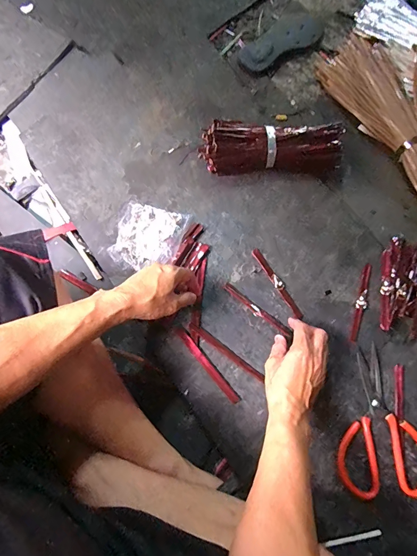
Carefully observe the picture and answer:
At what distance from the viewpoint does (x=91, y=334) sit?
40.0 cm

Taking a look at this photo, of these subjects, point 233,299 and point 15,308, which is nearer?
point 15,308

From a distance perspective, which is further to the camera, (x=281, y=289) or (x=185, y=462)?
(x=281, y=289)

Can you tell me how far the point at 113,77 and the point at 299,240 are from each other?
504mm

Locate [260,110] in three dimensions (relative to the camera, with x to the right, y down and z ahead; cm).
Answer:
(10.8, -34.9, 73.0)

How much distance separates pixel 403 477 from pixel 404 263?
333mm

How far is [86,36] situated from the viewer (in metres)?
0.758

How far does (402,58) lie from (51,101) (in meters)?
0.729

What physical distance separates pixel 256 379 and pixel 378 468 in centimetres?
21.8

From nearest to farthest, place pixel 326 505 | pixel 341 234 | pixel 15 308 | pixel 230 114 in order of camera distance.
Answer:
pixel 15 308 → pixel 326 505 → pixel 341 234 → pixel 230 114

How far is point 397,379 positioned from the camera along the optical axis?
0.560 metres

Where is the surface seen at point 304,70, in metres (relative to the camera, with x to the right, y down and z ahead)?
(0.214, -0.463, 0.784)

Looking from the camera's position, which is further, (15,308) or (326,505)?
(326,505)

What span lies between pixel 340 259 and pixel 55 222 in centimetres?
51.7

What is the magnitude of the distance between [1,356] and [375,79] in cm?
79.0

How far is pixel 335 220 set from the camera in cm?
64.4

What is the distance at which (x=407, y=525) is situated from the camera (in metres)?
0.502

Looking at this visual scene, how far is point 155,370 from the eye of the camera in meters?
0.570

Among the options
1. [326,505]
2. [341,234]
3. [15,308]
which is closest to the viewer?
[15,308]

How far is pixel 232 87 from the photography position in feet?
2.382

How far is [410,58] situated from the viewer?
2.376 feet

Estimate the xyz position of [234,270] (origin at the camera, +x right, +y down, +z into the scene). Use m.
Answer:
(0.046, -0.013, 0.608)

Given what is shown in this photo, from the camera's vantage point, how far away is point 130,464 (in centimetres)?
46.4
